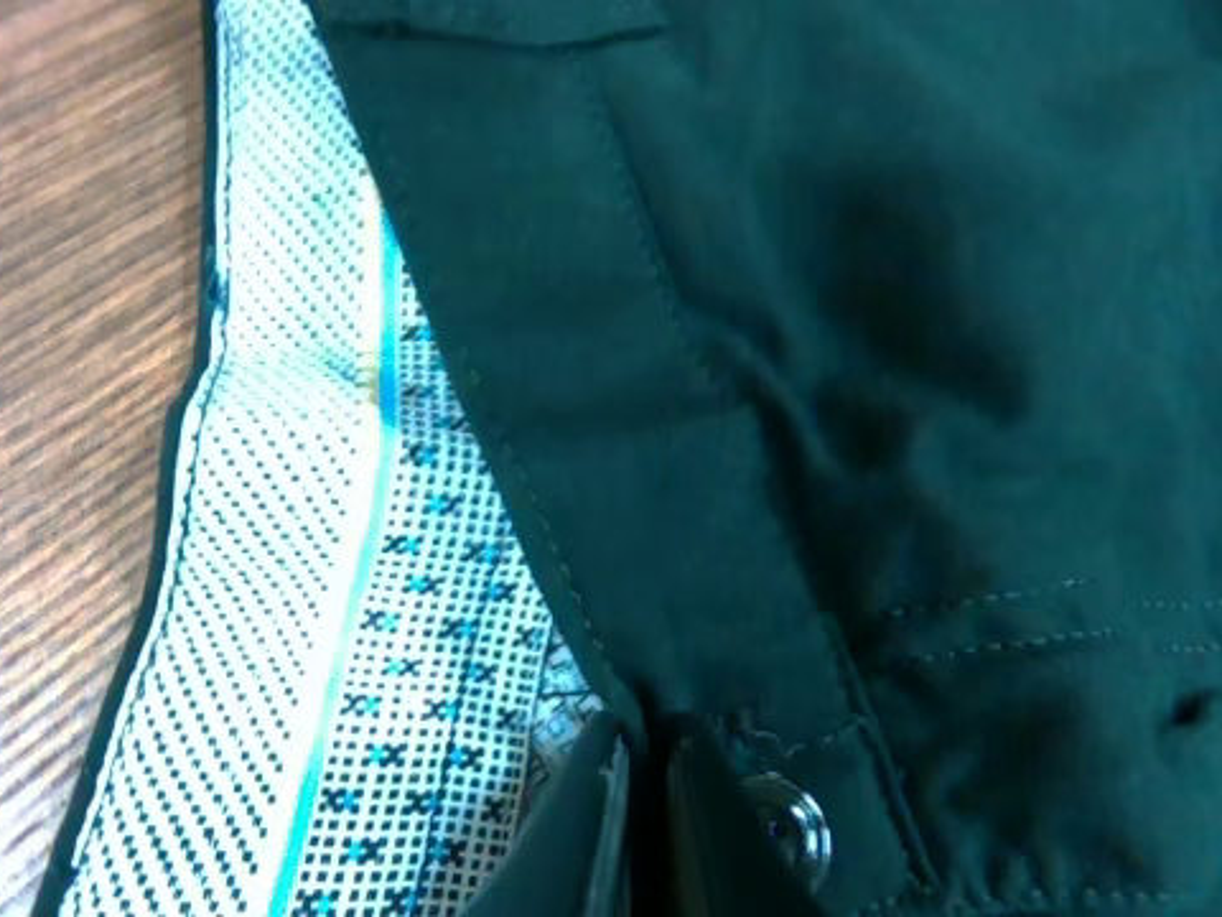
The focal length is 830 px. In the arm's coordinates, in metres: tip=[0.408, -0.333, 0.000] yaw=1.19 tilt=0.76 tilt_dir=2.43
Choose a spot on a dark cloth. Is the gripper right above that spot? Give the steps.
Dark cloth: at (945, 304)
Where the gripper would land: (638, 751)
Offset right in the picture ~ 0.046 m
Offset up in the picture ~ 0.063 m
Picture right, in the arm's axes = (cos(yaw), sin(yaw)) = (cos(1.19), sin(1.19)) = (0.372, 0.928)
Picture up, in the arm's axes = (-sin(yaw), cos(yaw)) = (-0.928, 0.372)
Move = offset right * picture right + offset up * picture up = 0.046 * (0.372, 0.928) + 0.063 * (-0.928, 0.372) = (-0.041, 0.066) m
Target = tip + move = (0.408, -0.333) + (-0.041, 0.066) = (0.367, -0.267) m
Distance to move = sqrt((-0.041)**2 + 0.066**2) = 0.078 m
Lined up (within 0.02 m)? 0.078 >= 0.02, so no
